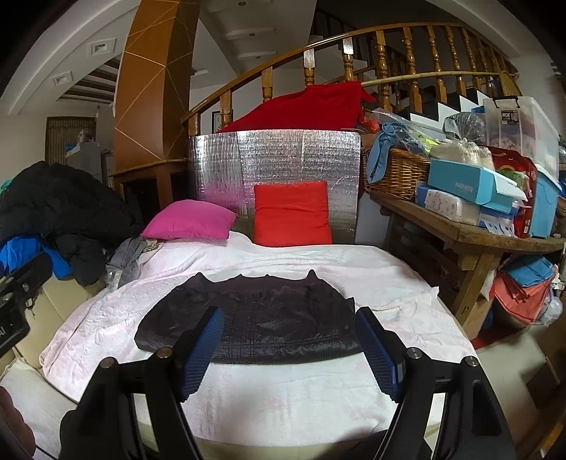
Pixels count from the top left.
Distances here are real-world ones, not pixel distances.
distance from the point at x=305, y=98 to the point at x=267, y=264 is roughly 95.7 centimetres
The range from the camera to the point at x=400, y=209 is 80.7 centimetres.
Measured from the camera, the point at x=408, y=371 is 6.5 centimetres away.
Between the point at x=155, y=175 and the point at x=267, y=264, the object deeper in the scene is the point at x=155, y=175.
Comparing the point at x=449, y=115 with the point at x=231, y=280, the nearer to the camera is the point at x=231, y=280.
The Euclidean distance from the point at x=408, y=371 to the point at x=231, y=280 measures 61.5 centimetres.
